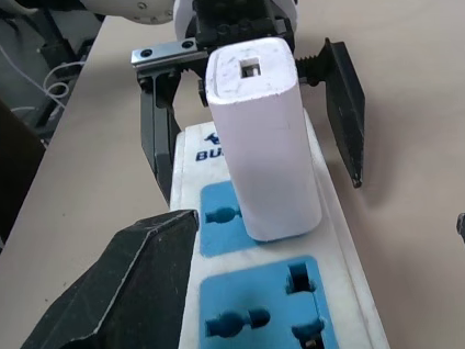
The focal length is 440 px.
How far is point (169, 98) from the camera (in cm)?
21.0
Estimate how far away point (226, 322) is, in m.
0.119
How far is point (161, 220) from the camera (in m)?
0.089
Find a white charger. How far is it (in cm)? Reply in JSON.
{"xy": [253, 99], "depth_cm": 11.3}
